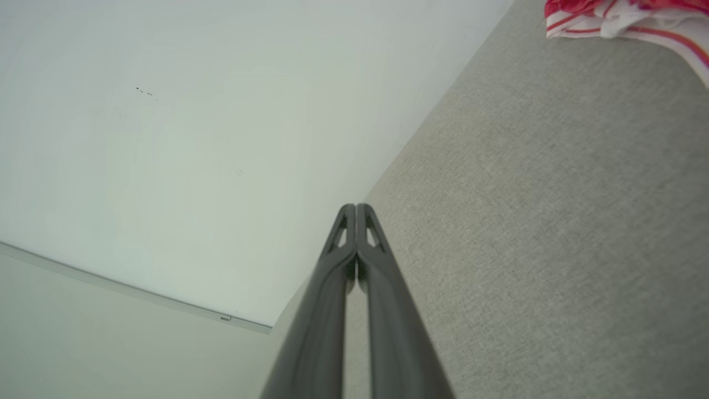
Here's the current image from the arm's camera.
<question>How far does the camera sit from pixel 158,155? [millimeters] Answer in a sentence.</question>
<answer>From the lens, pixel 158,155 is about 675 mm away.</answer>
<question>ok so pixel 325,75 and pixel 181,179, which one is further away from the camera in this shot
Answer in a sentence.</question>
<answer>Looking at pixel 325,75 and pixel 181,179, the one further back is pixel 181,179.</answer>
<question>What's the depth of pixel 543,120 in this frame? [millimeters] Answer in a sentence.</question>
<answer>Pixel 543,120 sits 205 mm from the camera.</answer>
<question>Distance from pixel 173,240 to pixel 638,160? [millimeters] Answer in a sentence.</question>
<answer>The distance from pixel 638,160 to pixel 173,240 is 1005 mm.</answer>
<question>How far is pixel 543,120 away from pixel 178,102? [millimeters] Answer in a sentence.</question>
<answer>The distance separating pixel 543,120 and pixel 178,102 is roughly 688 mm.</answer>
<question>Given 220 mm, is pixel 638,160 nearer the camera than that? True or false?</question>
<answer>True</answer>
